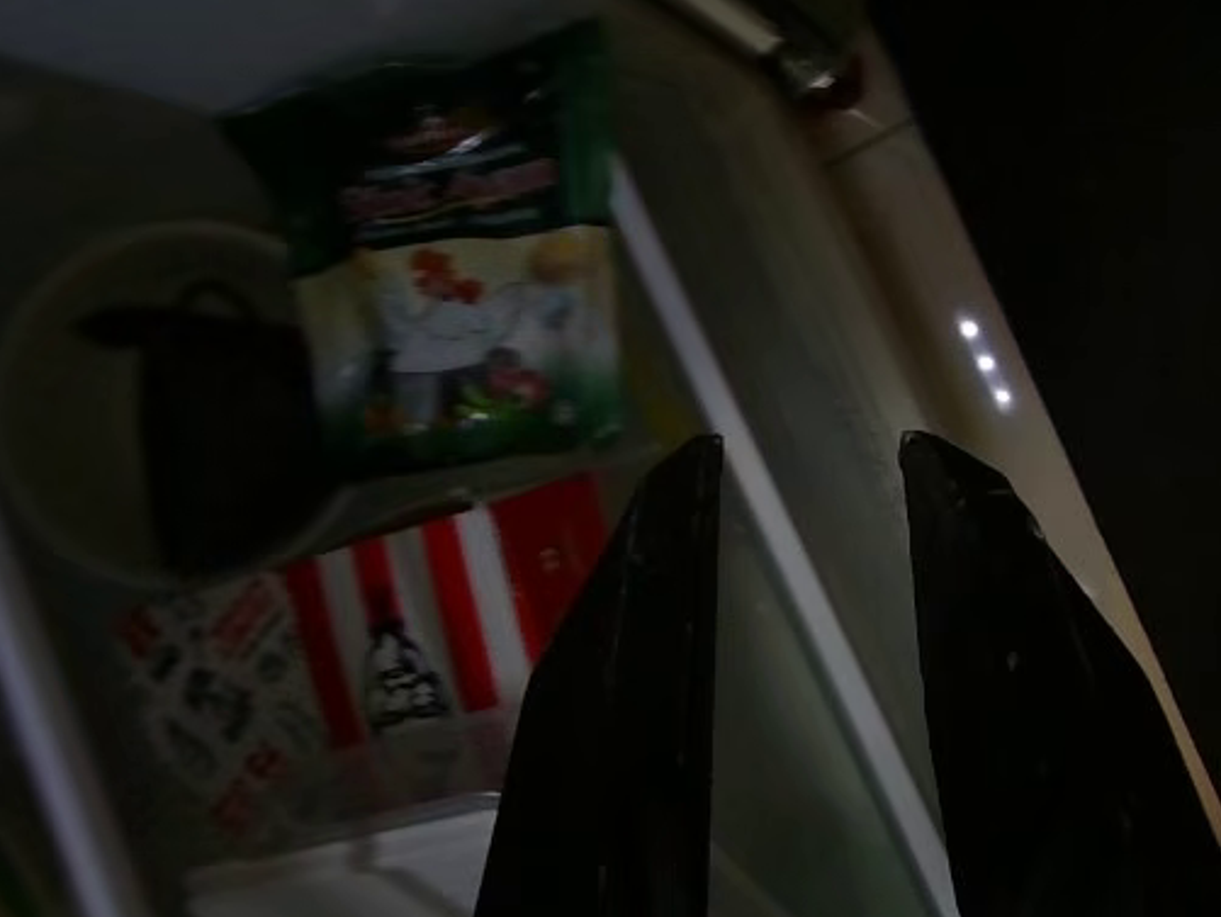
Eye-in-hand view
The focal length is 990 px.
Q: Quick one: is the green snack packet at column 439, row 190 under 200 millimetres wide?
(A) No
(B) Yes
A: (B) Yes
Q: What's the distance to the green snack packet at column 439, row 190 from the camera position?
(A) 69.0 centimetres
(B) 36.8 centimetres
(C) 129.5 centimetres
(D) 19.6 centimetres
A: (B) 36.8 centimetres
